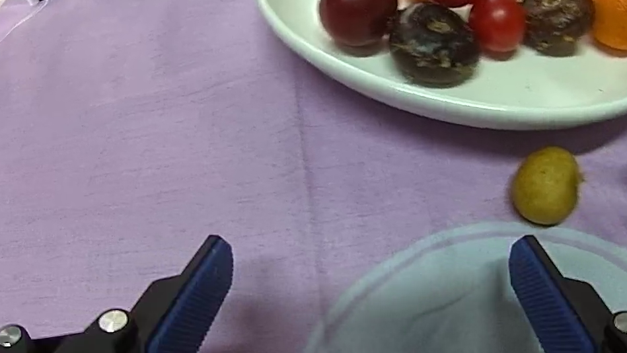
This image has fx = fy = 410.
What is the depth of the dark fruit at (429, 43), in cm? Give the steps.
Physical size ≈ 4.0 cm
Opposite edges: (391, 31), (477, 60)
Size in pixels = √((477 - 391)² + (60 - 31)²) = 91 px
Depth = focal length × physical size / size in pixels = 410 × 4.0 / 91 = 18.0 cm
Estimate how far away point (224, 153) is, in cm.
16.8
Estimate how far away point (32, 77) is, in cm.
21.2
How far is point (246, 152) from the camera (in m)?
0.17
